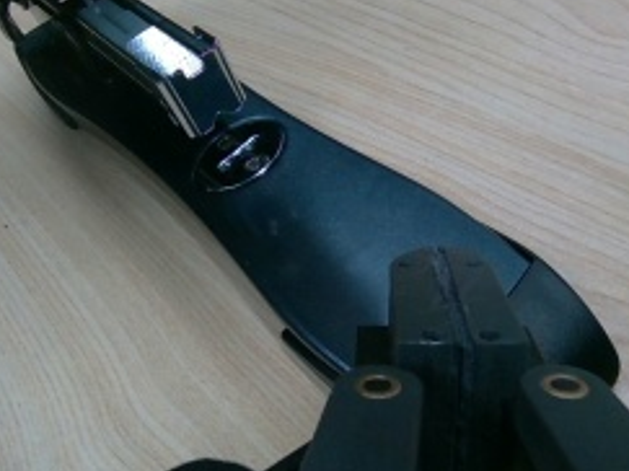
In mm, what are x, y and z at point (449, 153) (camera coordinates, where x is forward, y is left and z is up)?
(158, -39, 23)

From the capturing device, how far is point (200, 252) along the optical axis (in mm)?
164

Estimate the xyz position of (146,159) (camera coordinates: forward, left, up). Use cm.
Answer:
(17.1, 4.8, 2.2)

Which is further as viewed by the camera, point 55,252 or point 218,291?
point 55,252

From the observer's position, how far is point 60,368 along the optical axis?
154mm

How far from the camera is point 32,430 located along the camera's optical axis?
5.72 inches

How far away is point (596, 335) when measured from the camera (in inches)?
4.12

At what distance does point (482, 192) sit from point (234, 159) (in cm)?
6.8

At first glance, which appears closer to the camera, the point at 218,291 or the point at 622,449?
the point at 622,449

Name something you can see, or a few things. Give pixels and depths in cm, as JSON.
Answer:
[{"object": "shiny magazine", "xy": [159, 65], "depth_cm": 14.4}]

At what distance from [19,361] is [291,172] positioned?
3.50 inches

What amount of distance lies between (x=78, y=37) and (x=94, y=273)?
7.1 cm

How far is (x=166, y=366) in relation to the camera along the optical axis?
14.4 centimetres

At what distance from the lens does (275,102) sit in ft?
0.642

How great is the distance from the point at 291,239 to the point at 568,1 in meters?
0.130

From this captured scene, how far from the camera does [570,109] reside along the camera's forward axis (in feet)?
0.507

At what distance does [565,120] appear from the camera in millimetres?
153

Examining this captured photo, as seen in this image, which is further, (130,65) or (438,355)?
(130,65)
